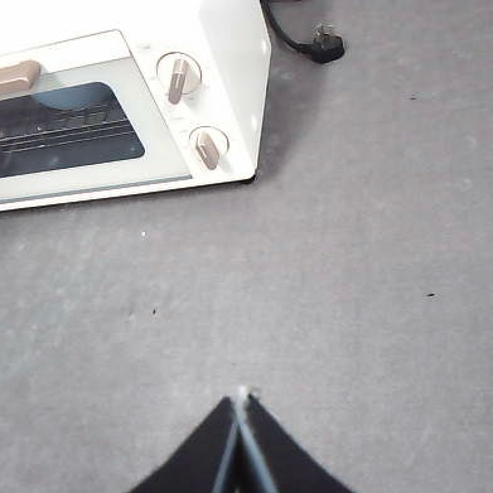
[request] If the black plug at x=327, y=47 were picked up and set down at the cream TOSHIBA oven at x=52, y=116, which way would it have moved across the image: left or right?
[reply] left
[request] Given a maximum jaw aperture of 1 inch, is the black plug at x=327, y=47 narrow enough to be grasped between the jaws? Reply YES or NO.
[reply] NO
